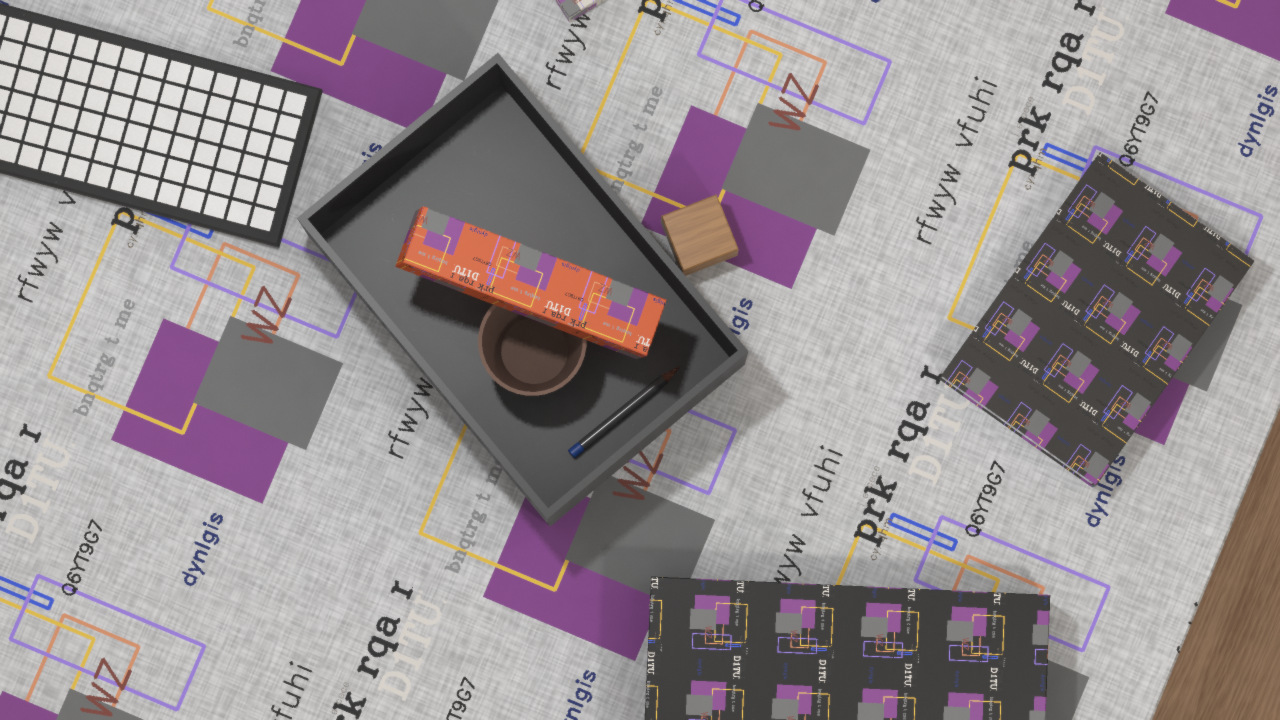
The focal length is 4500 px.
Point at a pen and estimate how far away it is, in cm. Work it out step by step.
Position in the image: (621, 413)
Opposite edges: (571, 454), (679, 366)
Size in the image = √((679 − 571)² + (454 − 366)²) = 139 px
True size ≈ 11.0 cm
Depth = focal length × true size / size in the image = 4500 × 11.0 / 139 = 356.1 cm
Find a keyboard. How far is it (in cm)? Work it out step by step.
Position in the image: (150, 126)
Opposite edges: (119, 204), (161, 46)
Size in the image = √((161 − 119)² + (204 − 46)²) = 163 px
True size ≈ 12.9 cm
Depth = focal length × true size / size in the image = 4500 × 12.9 / 163 = 356.1 cm
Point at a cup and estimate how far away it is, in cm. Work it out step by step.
Position in the image: (527, 353)
Opposite edges: (478, 338), (573, 375)
Size in the image = √((573 − 478)² + (375 − 338)²) = 102 px
True size ≈ 8.2 cm
Depth = focal length × true size / size in the image = 4500 × 8.2 / 102 = 361.8 cm
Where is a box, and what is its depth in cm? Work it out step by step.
Position in the image: (530, 283)
Opposite edges: (406, 235), (654, 330)
Size in the image = √((654 − 406)² + (330 − 235)²) = 266 px
True size ≈ 20.4 cm
Depth = focal length × true size / size in the image = 4500 × 20.4 / 266 = 345.1 cm
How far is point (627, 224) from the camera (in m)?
3.483
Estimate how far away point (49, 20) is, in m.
3.563
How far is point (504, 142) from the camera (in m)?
3.566
